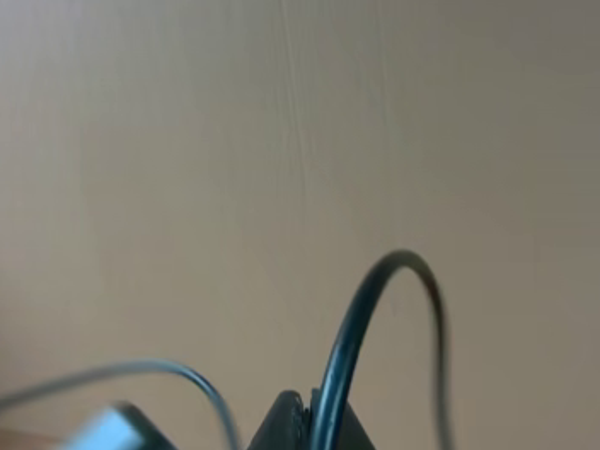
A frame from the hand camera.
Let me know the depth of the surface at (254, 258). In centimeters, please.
66.5 centimeters
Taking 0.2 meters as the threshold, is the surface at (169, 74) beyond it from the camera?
yes
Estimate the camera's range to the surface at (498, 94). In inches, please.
19.6 inches
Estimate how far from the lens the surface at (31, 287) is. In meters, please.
0.832 meters
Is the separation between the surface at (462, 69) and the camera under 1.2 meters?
yes
